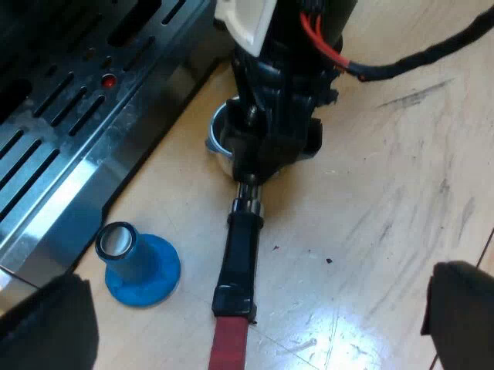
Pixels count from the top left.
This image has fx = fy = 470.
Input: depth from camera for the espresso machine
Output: 32.1 centimeters
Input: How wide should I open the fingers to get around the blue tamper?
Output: 4.9 centimeters
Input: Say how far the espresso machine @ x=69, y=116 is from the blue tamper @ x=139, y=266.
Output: 11.7 centimeters
